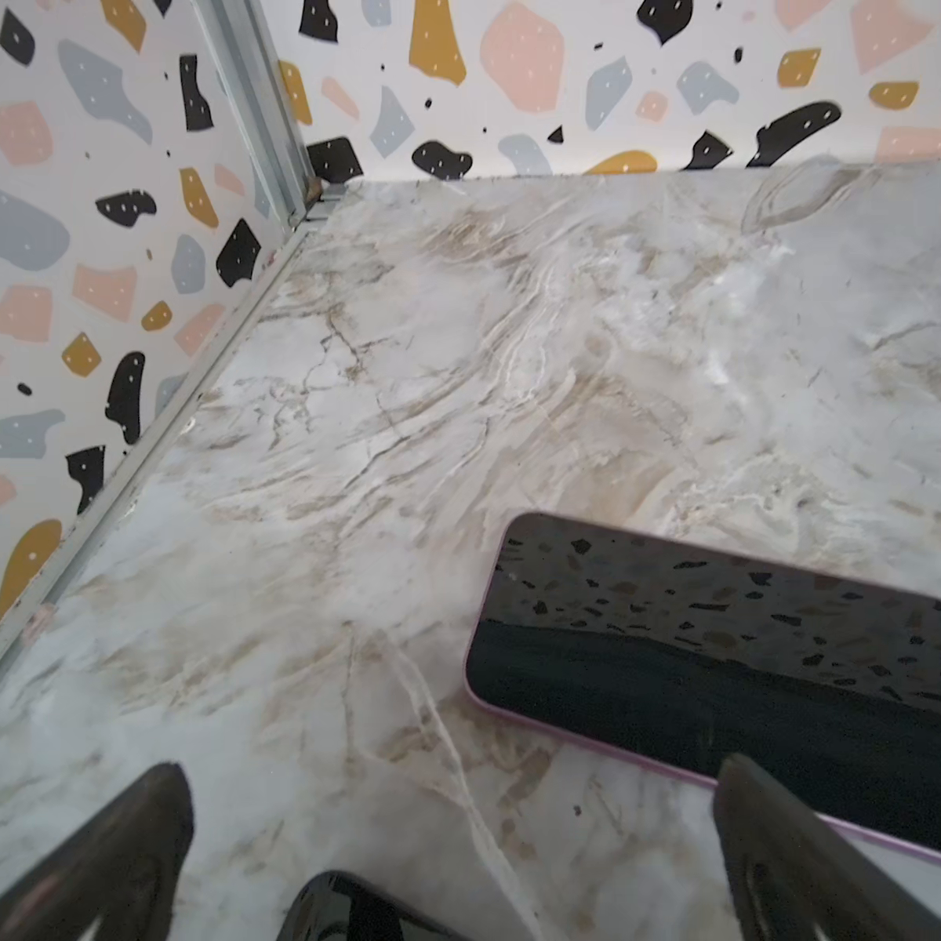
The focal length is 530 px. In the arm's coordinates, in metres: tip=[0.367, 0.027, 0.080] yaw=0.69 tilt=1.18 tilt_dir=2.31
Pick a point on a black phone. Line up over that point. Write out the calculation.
Black phone: at (684, 655)
Going straight down, the gripper lands at: (484, 854)
Error right in the picture ~ 0.065 m
Error up in the picture ~ 0.046 m
Picture right, in the arm's axes = (cos(yaw), sin(yaw)) = (cos(0.69), sin(0.69)) = (0.771, 0.637)
Picture up, in the arm's axes = (-sin(yaw), cos(yaw)) = (-0.637, 0.771)
Move = error right * picture right + error up * picture up = 0.065 * (0.771, 0.637) + 0.046 * (-0.637, 0.771) = (0.021, 0.077) m
Target = tip + move = (0.367, 0.027) + (0.021, 0.077) = (0.388, 0.104) m
Distance to move = sqrt(0.021**2 + 0.077**2) = 0.080 m
Lined up to begin with (within 0.02 m)? 0.080 >= 0.02, so no
